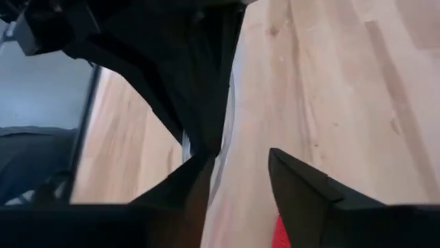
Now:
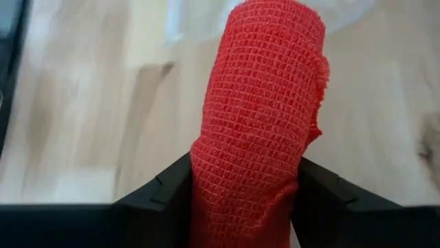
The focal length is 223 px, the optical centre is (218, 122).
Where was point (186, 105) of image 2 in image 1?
hidden
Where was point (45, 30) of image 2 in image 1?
[89, 167]
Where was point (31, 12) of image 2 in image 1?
[81, 154]
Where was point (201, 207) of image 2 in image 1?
moved
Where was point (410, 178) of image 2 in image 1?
out of view
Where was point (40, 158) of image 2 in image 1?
out of view
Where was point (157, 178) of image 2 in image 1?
on the gripper
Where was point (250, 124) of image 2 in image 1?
out of view
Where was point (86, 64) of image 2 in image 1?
[113, 194]
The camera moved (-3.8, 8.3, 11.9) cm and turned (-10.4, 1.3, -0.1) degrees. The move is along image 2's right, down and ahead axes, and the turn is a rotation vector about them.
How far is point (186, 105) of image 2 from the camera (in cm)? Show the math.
In image 1: hidden, so can't triangulate
Depth by eye ~ 14.3 cm
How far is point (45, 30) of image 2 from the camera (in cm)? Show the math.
In image 1: (89, 167)
Lens distortion: small
Without the rotation = (89, 167) rotated by (10.4, -1.3, 0.1) degrees = (85, 126)
Shift in y = 126 - 30 = 96 px
Pixels from centre = 126 - 122 = 4 px
Depth = (focal length * move down - pixels from centre * move ahead) / shift = (223 * 8.3 - 4 * 11.9) / 96 = (1850.9 - 47.6) / 96 = 1803.3 / 96 = 18.8 cm
